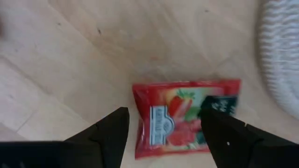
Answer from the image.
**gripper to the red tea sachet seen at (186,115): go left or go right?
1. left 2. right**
2

